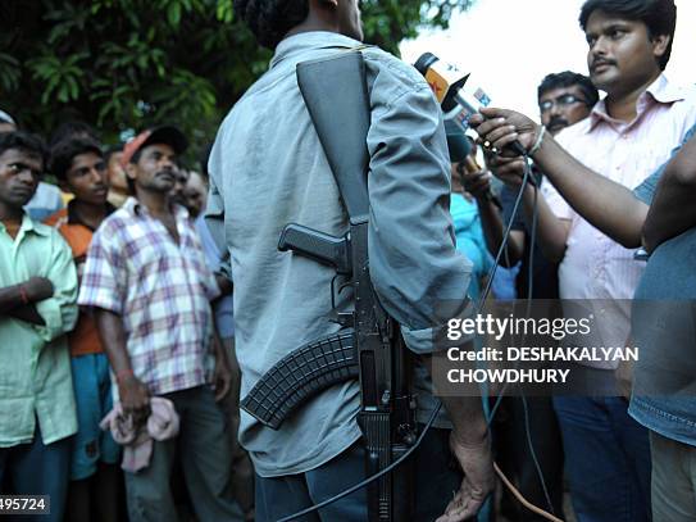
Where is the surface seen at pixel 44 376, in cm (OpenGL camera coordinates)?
(-129, -49, -276)

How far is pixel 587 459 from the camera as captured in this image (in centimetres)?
218

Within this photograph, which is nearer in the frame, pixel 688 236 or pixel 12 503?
pixel 688 236

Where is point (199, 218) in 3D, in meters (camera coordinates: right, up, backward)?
(-0.94, 0.27, -4.08)

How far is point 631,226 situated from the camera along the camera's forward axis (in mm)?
1723

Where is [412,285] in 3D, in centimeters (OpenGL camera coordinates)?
(13, -5, -131)

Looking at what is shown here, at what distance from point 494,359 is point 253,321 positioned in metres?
0.62

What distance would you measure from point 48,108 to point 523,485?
13.6 ft

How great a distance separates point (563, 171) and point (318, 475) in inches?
41.0

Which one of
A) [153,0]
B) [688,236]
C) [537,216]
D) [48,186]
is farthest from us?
[153,0]

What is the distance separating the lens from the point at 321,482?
4.71 ft

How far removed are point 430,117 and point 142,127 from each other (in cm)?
424

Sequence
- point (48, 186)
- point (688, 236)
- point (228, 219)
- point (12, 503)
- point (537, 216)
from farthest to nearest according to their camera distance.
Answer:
point (48, 186)
point (12, 503)
point (537, 216)
point (228, 219)
point (688, 236)

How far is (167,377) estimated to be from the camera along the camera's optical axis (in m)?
2.92

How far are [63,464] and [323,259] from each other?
6.53 ft

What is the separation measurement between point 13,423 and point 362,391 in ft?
6.04

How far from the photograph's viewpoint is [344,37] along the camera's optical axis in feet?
5.25

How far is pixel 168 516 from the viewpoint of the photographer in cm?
290

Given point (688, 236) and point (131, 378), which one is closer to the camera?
point (688, 236)

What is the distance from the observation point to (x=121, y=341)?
2.85 m

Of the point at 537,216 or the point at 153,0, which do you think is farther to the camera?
the point at 153,0

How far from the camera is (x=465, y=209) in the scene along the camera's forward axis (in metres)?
3.21

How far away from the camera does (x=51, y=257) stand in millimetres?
2868
